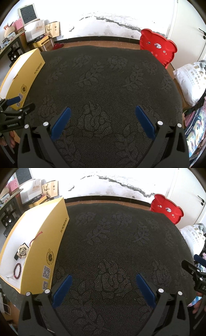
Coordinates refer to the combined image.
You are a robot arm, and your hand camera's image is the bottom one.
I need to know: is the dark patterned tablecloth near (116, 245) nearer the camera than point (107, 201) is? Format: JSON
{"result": true}
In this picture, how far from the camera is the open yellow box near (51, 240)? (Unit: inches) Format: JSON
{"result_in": 7.0}
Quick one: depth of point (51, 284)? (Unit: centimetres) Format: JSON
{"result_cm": 16.6}
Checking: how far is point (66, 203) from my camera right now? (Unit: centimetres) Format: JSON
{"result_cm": 129.2}
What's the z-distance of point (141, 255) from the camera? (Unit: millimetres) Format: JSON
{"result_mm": 225}
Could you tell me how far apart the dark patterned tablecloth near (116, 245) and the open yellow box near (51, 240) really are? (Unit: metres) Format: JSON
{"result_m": 0.188}
